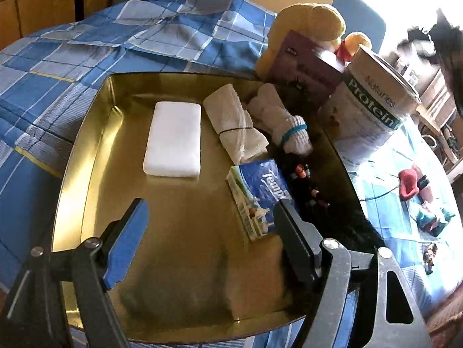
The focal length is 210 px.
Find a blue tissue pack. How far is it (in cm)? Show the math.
Position in the image: (258, 185)
Opposite edges: (236, 205), (287, 187)
Span in the image = √((287 - 236)² + (205 - 187)²) = 54 px
Physical span ≈ 5.2 cm
Distance from the camera = focal length × physical span / span in the image = 210 × 5.2 / 54 = 20.2 cm
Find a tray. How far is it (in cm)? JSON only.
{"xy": [196, 283], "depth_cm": 14.9}
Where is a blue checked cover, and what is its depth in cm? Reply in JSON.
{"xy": [43, 105], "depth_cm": 24.6}
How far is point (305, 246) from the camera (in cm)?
7.3
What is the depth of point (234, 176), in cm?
19.9
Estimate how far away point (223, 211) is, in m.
0.198
